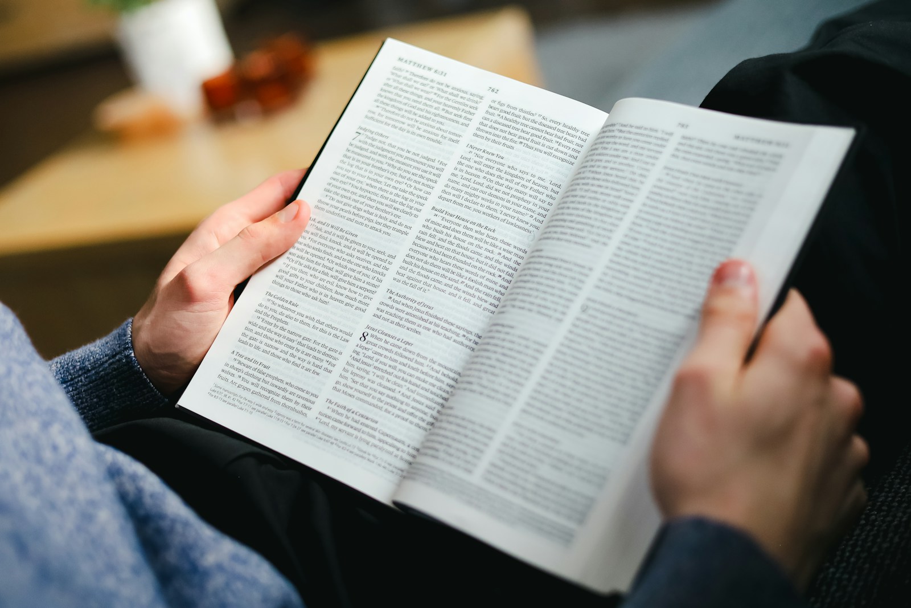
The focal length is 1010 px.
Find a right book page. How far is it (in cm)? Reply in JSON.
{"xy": [614, 333], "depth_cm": 41.2}
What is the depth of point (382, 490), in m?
0.44
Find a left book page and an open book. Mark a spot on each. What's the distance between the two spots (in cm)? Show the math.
Left book page: pixel (391, 266), depth ~ 48.2 cm
Open book: pixel (508, 300), depth ~ 44.8 cm
Difference across the image ~ 5.6 cm
Depth difference = 48.2 - 44.8 = 3.4 cm
Total distance = sqrt(difference across the image**2 + depth difference**2) = sqrt(5.6**2 + 3.4**2) = 6.6 cm
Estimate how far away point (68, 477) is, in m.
0.39
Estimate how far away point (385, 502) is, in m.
0.44
